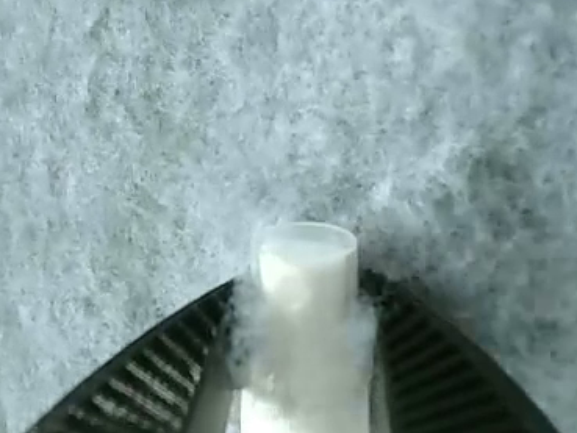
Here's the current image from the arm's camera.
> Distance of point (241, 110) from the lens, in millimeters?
148mm, roughly.
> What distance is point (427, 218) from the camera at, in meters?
Its depth is about 0.125m.
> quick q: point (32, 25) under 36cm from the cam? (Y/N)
Y
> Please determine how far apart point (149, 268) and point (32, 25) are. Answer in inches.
Just about 2.9in.
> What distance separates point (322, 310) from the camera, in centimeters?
The camera is 11.4cm from point (322, 310).
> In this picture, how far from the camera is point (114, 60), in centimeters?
Approximately 17.0cm.
